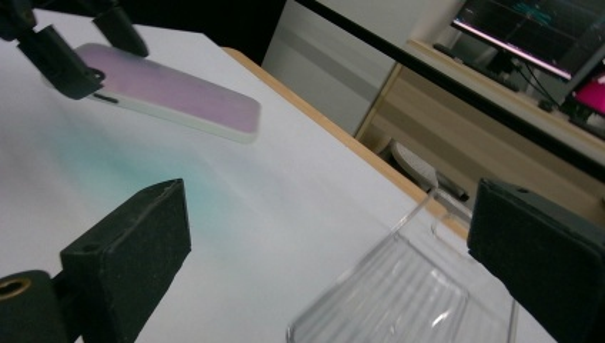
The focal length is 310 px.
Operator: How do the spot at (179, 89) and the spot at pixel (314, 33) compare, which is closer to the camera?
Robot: The spot at (179, 89)
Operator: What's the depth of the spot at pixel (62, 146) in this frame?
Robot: 26.3 centimetres
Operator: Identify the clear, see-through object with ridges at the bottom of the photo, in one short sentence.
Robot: It is a clear plastic tray or container.
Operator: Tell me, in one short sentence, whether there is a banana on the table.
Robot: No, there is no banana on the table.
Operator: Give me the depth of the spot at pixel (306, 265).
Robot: 27.0 centimetres
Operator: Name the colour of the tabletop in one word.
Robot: White
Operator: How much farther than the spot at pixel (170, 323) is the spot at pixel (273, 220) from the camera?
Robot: 10.8 centimetres
